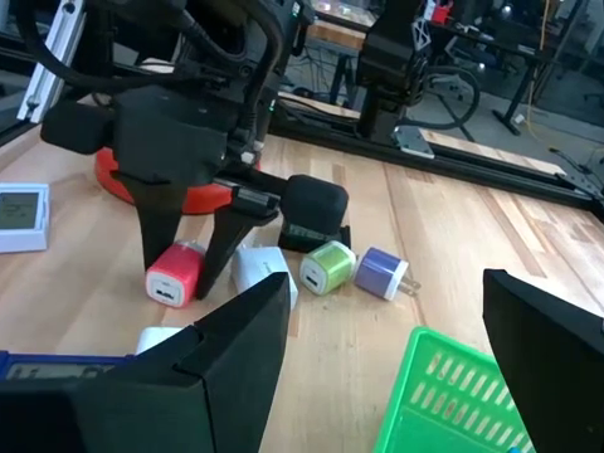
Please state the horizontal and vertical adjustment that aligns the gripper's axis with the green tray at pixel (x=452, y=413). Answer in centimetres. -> right: 4.6; down: 13.7
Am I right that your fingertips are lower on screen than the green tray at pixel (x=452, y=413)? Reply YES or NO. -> NO
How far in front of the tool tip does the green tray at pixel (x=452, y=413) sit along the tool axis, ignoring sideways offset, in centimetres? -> 9.3
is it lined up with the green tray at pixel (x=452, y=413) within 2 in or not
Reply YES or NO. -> NO
